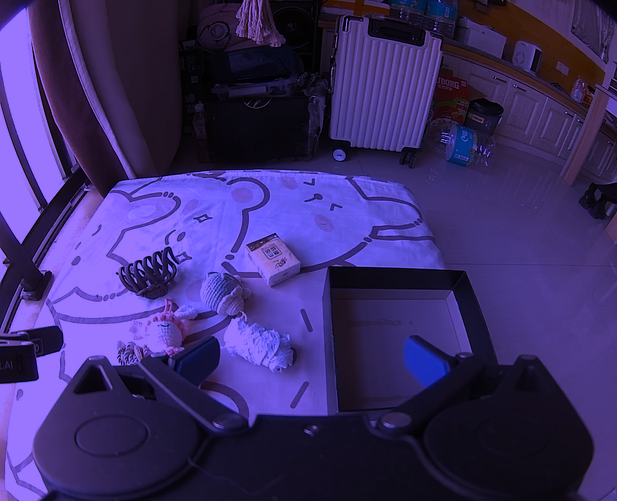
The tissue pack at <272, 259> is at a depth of 41 cm.
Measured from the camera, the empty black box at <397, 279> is 38 cm away.
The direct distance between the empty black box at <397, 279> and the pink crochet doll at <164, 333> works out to 31 cm.
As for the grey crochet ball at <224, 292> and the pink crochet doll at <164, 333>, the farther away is the grey crochet ball.
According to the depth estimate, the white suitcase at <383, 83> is 79 cm from the camera.
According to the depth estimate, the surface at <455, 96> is 104 cm from the camera.
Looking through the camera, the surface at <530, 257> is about 76 cm away.
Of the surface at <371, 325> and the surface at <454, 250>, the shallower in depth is the surface at <371, 325>.
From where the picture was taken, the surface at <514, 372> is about 7 cm away.
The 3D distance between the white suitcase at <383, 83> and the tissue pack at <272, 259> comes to 77 cm.
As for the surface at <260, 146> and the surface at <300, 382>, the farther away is the surface at <260, 146>.
